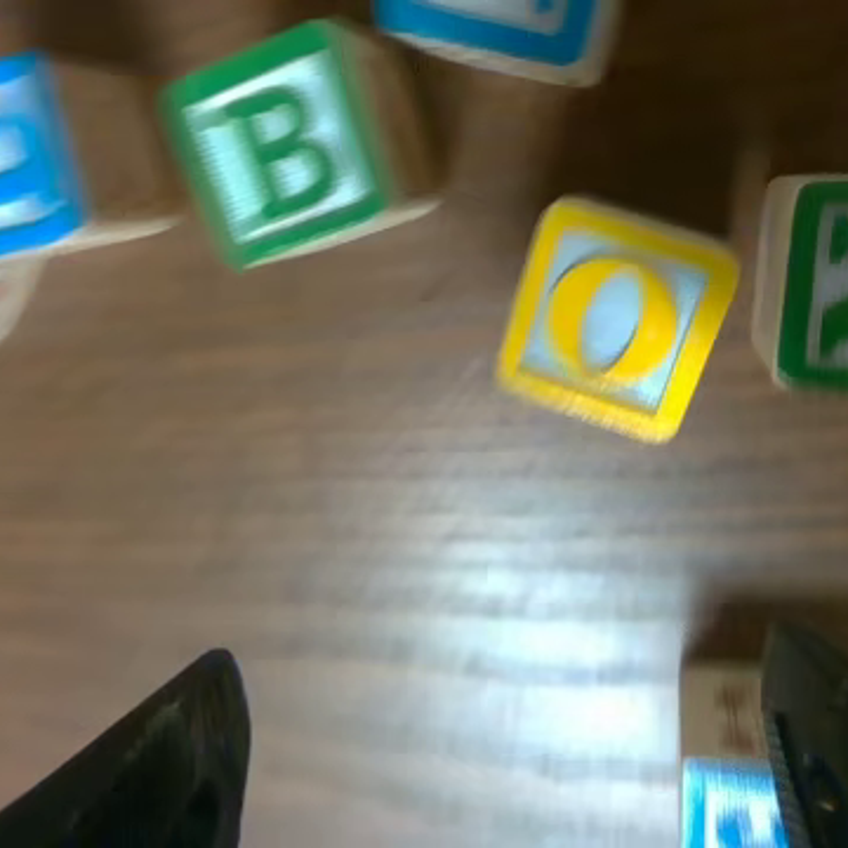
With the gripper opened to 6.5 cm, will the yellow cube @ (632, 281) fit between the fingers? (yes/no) Yes.
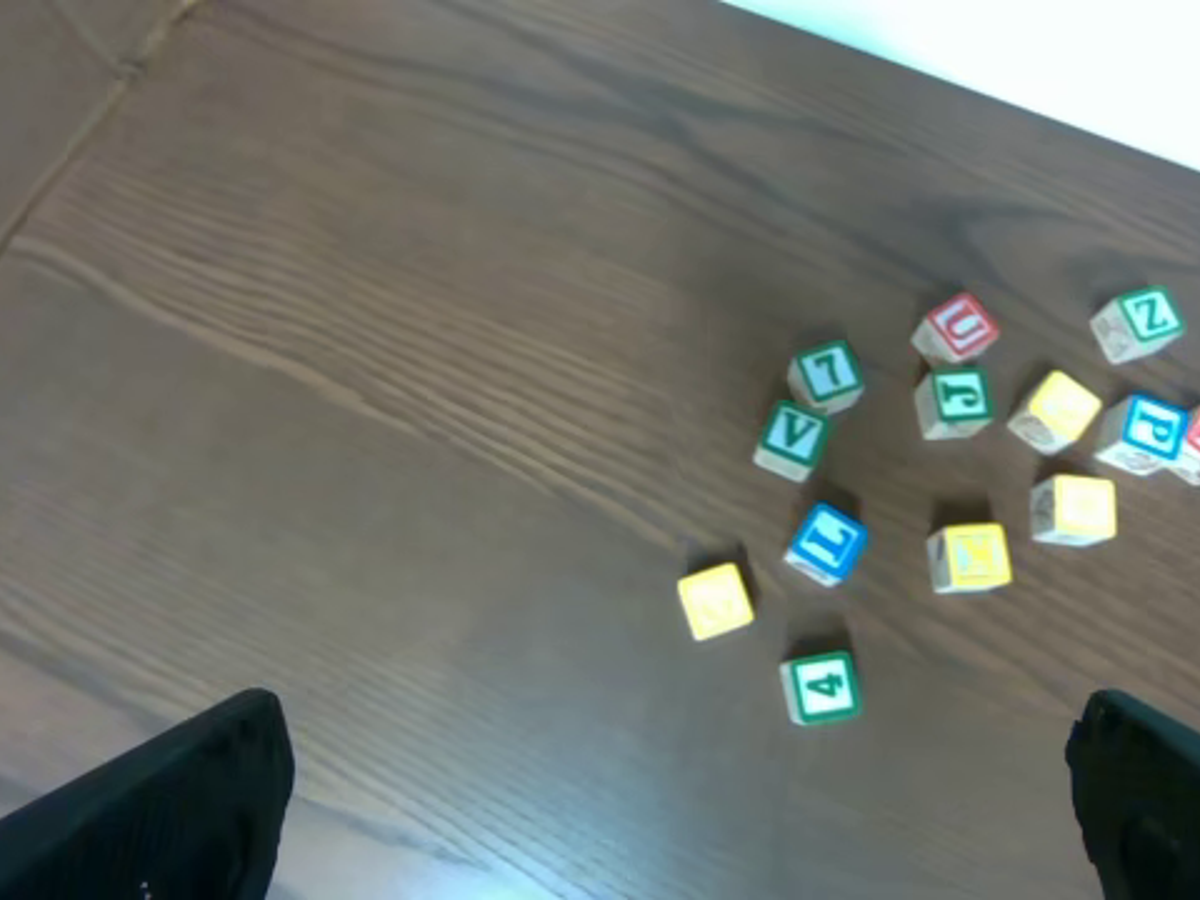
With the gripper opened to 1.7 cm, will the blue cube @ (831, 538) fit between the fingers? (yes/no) No.
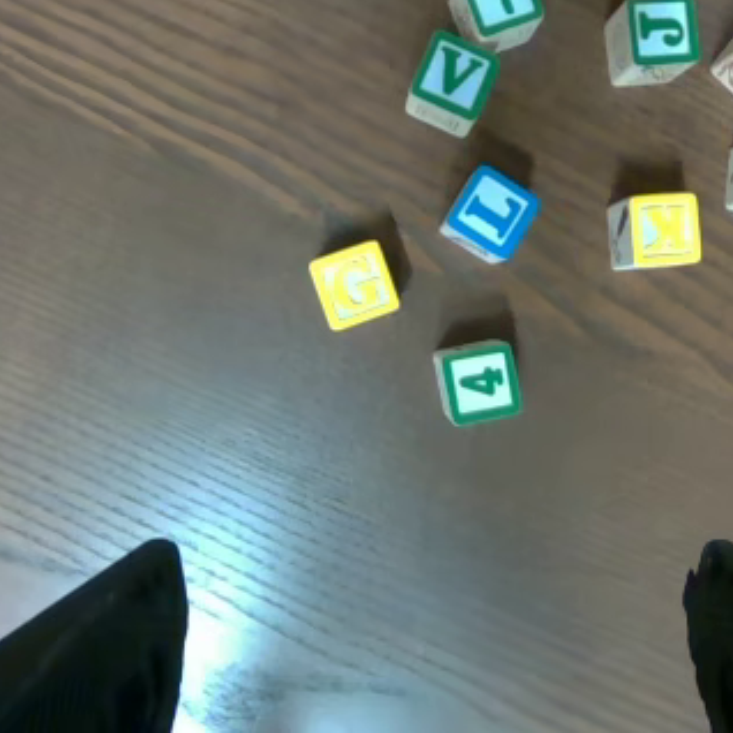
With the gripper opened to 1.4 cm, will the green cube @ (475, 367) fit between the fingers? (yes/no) No.
